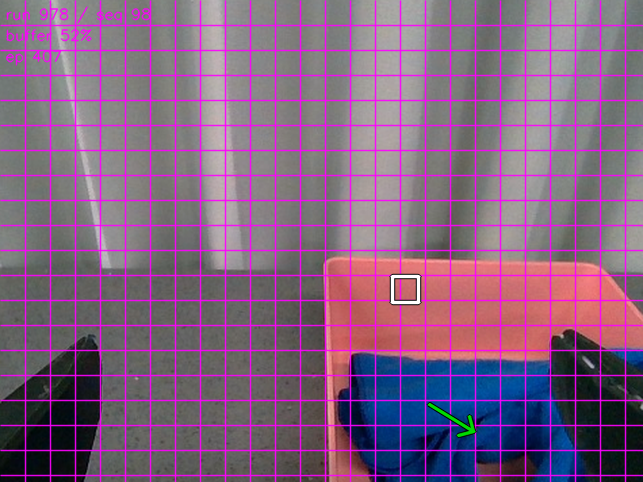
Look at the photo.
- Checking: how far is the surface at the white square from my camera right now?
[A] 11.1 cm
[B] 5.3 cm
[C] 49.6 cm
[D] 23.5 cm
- C
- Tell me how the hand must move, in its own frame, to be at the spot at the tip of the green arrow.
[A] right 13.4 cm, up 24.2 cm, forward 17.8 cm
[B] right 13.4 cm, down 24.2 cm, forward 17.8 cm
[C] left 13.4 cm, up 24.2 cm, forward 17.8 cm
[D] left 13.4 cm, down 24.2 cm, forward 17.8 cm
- B
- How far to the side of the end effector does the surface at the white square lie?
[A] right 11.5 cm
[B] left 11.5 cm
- A
